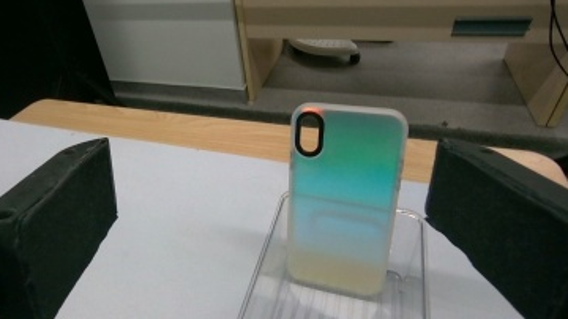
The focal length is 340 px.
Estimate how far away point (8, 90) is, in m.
1.377
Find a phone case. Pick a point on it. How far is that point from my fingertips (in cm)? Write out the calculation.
Where the fingertips would meet: at (267, 149), depth ≈ 11.2 cm
Phone case: at (346, 161), depth ≈ 23.0 cm
Forward = object depth - fingertip depth = 23.0 - 11.2 = 11.8 cm
Right of the fingertips ≈ 6.2 cm
Down from the fingertips ≈ 1.5 cm
Straight-line distance = sqrt(forward^2 + right^2 + down^2) = sqrt(11.8^2 + 6.2^2 + 1.5^2) = 13.4 cm
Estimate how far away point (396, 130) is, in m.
0.211
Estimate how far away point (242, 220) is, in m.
0.339
